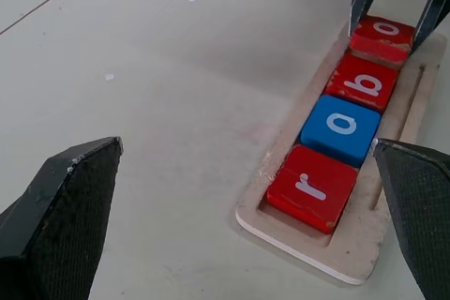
Operator: How wide is the blue block at (339,127) where the fingers would close on it, in centimetres?
Robot: 3.2 cm
Operator: Where along the depth axis is the blue block at (339,127), counting from the camera, in centimetres?
Robot: 18.2 cm
Operator: Give the depth of the wooden tray relative to the camera. I need it in centimetres.
Robot: 15.0 cm
